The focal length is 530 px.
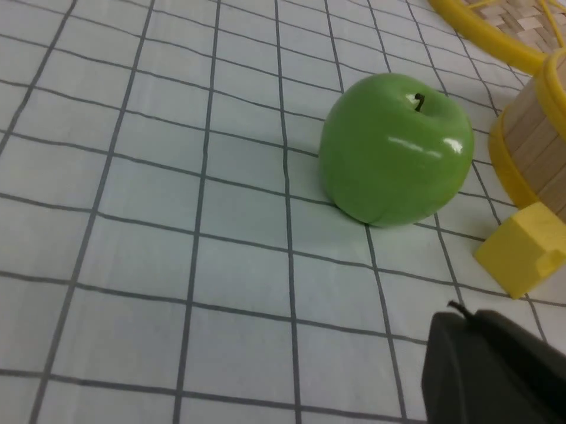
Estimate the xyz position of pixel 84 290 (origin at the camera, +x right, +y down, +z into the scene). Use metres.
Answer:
(-0.080, 0.032, 0.212)

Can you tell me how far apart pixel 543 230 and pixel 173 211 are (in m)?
0.195

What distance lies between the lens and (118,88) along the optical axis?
306 mm

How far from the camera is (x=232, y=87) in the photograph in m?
0.347

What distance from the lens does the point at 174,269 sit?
0.768ft

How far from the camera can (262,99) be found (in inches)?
13.74

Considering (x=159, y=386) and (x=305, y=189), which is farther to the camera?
(x=305, y=189)

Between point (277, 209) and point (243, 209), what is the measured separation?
2.0 centimetres

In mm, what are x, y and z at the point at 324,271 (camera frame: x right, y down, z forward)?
(21, 30, 265)

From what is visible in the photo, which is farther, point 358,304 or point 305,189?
point 305,189

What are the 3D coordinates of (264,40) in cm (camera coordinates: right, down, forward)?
(-1.4, -12.9, 40.3)

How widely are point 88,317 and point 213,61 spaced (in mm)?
213

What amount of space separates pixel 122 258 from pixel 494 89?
0.383m

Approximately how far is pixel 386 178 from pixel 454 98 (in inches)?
8.46

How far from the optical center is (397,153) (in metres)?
0.257

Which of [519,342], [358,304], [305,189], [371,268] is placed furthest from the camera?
[305,189]

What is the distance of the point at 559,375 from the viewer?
0.093 metres

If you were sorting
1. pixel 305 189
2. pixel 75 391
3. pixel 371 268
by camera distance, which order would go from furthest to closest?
pixel 305 189, pixel 371 268, pixel 75 391

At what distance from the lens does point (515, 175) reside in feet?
1.209

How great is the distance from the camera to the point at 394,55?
1.514 feet

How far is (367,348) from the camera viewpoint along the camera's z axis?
0.794 ft

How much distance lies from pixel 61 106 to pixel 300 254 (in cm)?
14.9
